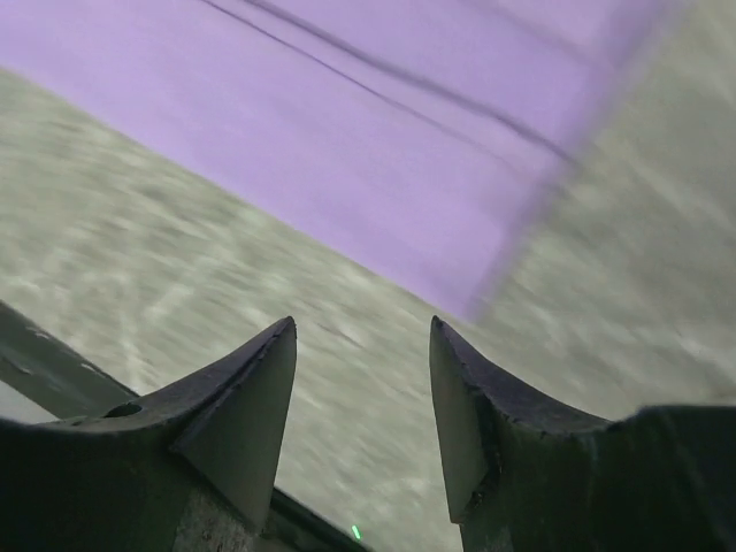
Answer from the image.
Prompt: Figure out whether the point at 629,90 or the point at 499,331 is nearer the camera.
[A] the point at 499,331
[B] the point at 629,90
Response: [B]

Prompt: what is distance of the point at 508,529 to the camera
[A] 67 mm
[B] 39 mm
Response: [A]

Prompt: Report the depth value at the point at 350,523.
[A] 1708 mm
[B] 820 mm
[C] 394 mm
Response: [C]

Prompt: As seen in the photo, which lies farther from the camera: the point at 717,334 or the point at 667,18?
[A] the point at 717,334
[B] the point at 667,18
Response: [A]

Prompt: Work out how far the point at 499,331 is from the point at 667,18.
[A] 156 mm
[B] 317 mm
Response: [A]

